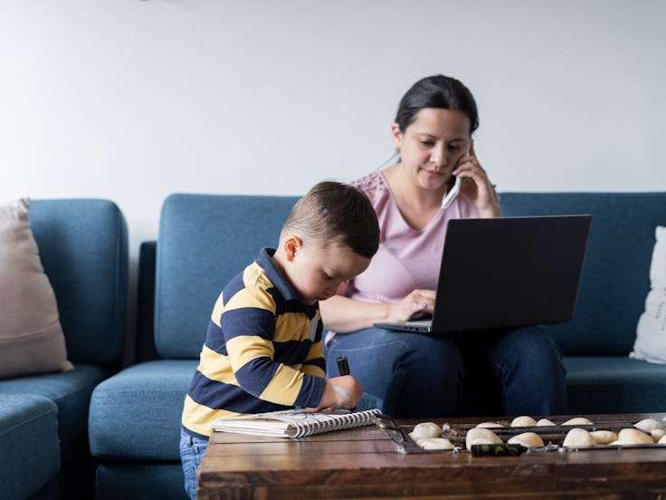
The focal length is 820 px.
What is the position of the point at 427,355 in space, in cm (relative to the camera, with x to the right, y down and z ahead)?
(20, 22, 170)

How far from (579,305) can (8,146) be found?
1833mm

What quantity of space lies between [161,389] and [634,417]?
3.40 feet

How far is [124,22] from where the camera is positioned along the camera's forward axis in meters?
2.60

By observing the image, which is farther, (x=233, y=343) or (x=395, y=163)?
(x=395, y=163)

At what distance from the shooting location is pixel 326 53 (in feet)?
8.76

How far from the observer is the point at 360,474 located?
3.19ft

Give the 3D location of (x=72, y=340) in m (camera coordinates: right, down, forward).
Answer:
(-0.74, 0.26, 2.31)

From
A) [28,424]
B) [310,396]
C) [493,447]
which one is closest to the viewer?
[493,447]

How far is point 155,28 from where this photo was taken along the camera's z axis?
2.61m

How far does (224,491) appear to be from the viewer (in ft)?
3.16

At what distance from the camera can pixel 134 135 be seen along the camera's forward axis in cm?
261

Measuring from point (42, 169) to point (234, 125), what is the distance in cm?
63

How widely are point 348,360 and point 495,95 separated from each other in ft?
4.26

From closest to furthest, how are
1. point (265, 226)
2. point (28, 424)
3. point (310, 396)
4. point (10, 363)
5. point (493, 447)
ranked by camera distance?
point (493, 447) < point (310, 396) < point (28, 424) < point (10, 363) < point (265, 226)

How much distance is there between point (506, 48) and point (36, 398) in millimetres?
1861

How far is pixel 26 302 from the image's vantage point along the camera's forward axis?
6.84 feet

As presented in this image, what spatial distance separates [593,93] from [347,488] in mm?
2166

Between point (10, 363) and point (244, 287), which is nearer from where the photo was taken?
point (244, 287)

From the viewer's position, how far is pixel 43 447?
1.65 meters

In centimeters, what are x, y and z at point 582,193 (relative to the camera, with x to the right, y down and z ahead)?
(77, -17, 254)

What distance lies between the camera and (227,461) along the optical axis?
102cm

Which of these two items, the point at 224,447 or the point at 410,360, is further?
the point at 410,360
